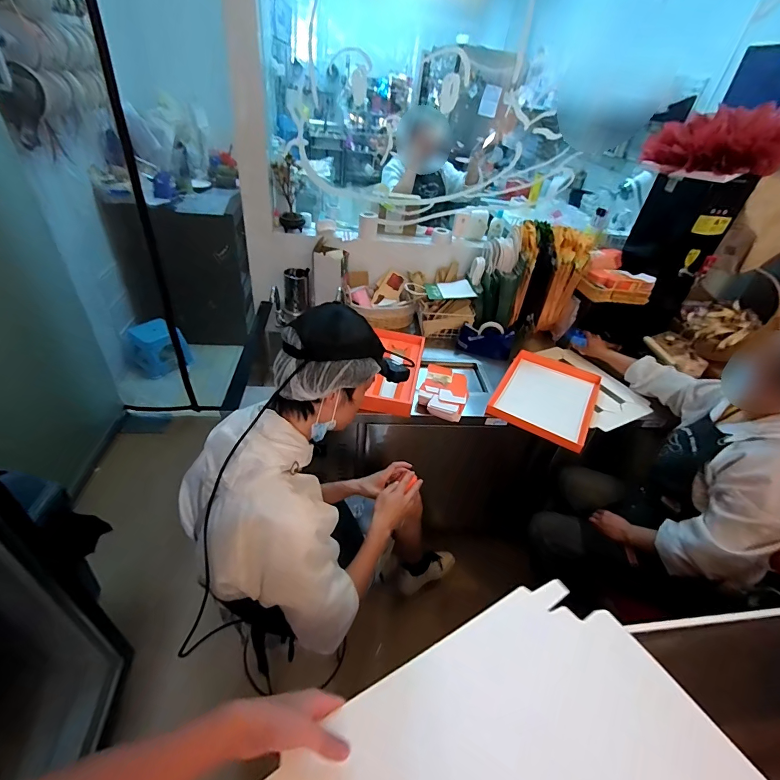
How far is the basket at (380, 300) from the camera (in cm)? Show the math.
Edge pixels: (346, 298), (417, 299)
Actual span ≈ 30.0 cm
Span in the image = √((417 - 346)² + (299 - 298)²) = 71 px
Focal length ≈ 390 px
Distance from the camera = focal length × actual span / span in the image = 390 × 30.0 / 71 = 164.8 cm
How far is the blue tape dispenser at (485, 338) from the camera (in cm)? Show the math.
Edge pixels: (456, 341), (514, 341)
Actual span ≈ 23.1 cm
Span in the image = 514 - 456 = 58 px
Distance from the camera = focal length × actual span / span in the image = 390 × 23.1 / 58 = 155.3 cm
